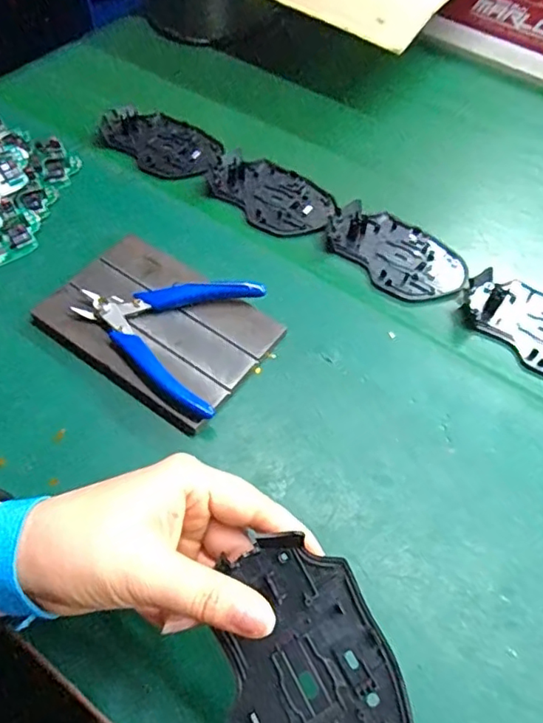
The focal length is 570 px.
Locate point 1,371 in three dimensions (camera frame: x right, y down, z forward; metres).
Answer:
(-0.180, 0.007, 0.379)

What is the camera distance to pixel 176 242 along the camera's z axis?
0.440 meters

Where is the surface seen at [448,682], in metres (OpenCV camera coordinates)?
(0.091, 0.165, 0.288)

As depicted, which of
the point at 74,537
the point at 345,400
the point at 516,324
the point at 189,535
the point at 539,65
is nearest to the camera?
the point at 74,537

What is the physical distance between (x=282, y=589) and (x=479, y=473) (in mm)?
160

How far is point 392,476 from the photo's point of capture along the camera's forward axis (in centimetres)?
34.5

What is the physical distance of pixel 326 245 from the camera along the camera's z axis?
46.2 centimetres

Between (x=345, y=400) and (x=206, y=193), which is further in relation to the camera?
(x=206, y=193)

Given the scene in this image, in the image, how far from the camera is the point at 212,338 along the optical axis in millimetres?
384

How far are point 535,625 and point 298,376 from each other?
19.8 cm

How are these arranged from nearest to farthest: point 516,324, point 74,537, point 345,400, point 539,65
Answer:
point 74,537 → point 345,400 → point 516,324 → point 539,65

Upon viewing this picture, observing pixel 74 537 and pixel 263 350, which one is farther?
pixel 263 350

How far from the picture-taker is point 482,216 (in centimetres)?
48.6

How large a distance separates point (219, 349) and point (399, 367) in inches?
4.86

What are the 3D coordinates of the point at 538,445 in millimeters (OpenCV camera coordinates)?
(172, 54, 362)

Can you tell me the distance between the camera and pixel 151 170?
499 millimetres

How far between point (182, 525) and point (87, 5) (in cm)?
83.0

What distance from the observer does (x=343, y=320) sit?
0.410 m

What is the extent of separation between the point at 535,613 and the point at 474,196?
0.347 metres

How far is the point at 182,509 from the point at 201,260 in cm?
23.2

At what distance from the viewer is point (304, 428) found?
36.1cm

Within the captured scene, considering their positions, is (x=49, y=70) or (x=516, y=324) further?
(x=49, y=70)

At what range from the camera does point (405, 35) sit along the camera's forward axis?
51.5 cm
